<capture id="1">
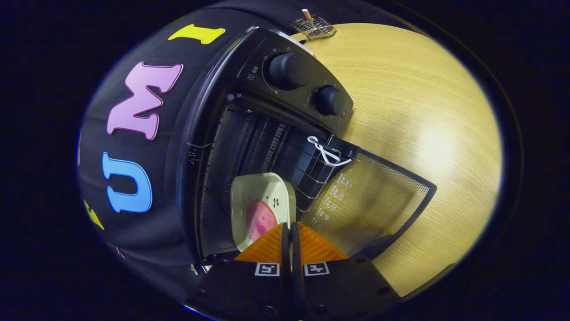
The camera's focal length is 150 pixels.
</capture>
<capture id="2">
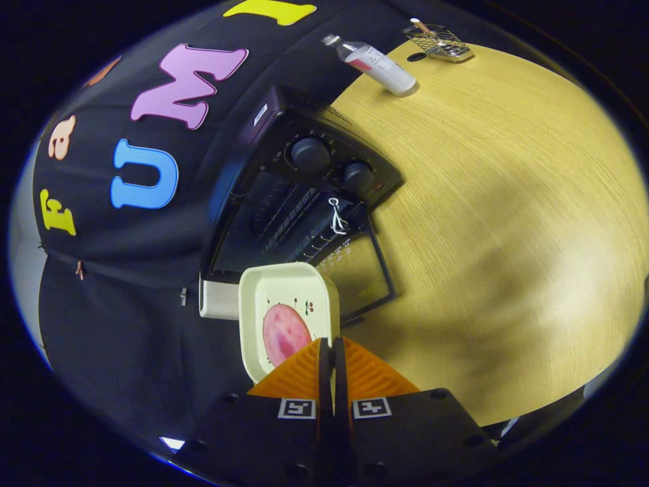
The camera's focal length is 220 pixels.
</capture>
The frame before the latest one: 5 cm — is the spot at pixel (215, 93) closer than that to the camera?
no
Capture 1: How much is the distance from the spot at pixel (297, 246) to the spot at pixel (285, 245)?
about 0.9 cm
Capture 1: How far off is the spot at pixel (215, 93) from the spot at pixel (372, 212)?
about 22.5 cm
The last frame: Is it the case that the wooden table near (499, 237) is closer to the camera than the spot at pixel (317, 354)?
no
